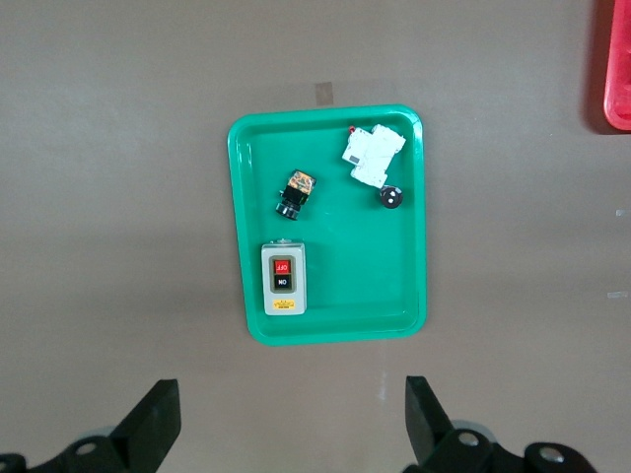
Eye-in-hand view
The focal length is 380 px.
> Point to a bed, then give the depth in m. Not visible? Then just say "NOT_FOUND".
NOT_FOUND
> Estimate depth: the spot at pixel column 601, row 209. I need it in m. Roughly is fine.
0.55 meters.
